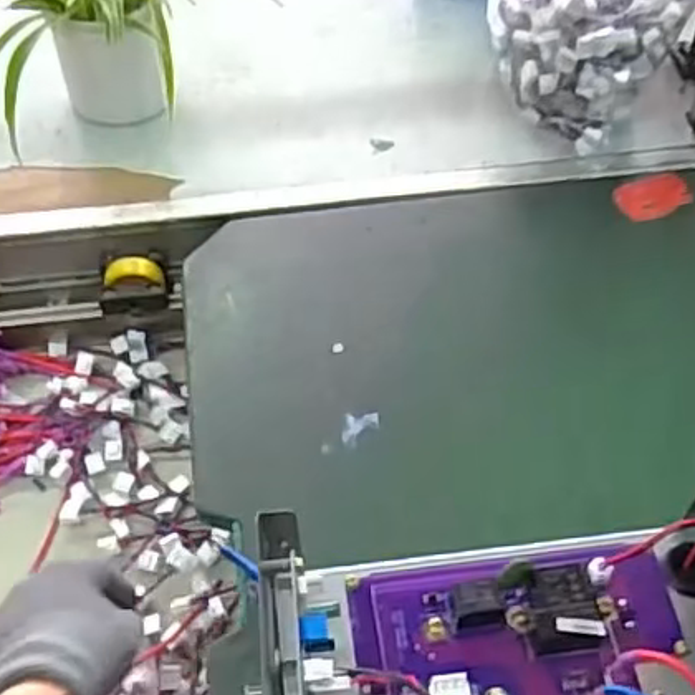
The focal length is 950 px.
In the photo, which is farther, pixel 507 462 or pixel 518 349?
pixel 518 349

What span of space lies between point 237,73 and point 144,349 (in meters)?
0.268

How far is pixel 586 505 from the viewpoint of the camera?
571 millimetres

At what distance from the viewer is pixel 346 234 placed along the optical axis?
734mm

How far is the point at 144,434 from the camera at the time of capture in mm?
711

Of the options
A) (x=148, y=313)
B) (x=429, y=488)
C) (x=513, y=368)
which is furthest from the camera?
(x=148, y=313)

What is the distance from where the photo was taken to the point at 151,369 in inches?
29.29

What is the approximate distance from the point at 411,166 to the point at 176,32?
266 millimetres

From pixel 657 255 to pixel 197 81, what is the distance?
41.3cm

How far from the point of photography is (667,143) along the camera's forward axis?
32.46 inches

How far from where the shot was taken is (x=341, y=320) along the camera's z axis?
2.246ft

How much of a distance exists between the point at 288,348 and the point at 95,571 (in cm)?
21.2

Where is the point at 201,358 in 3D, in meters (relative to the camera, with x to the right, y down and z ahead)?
(-0.102, 0.009, 0.659)

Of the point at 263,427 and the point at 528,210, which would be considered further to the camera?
the point at 528,210

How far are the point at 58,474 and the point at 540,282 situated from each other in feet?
1.241

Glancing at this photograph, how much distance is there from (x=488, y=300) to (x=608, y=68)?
199 millimetres

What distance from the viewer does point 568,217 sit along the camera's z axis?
742mm

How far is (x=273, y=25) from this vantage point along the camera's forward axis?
2.929ft

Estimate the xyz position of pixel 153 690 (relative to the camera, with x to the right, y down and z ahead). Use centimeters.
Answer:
(-12.3, 21.8, 58.2)

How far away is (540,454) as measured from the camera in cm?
60.8

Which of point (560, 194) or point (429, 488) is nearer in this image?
point (429, 488)

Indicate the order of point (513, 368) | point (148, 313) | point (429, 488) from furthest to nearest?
1. point (148, 313)
2. point (513, 368)
3. point (429, 488)

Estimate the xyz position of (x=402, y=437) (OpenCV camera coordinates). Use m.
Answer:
(0.036, 0.060, 0.620)
